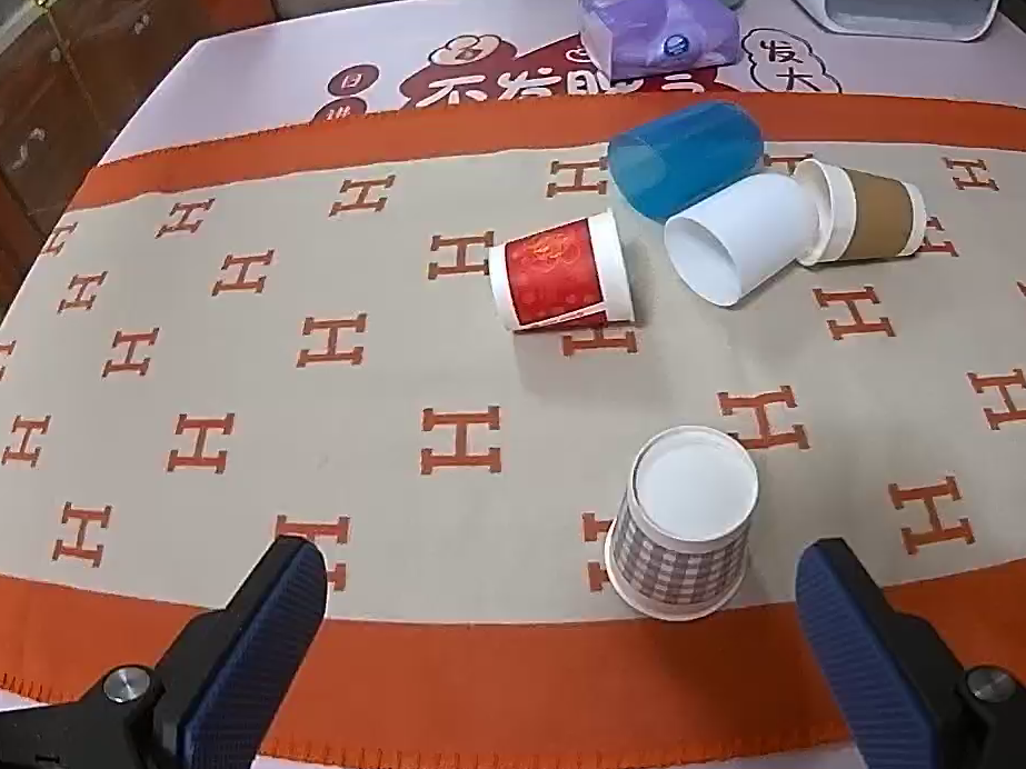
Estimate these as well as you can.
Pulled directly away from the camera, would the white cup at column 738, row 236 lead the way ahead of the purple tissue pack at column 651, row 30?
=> no
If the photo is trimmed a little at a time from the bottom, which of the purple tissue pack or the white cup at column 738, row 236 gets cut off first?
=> the white cup
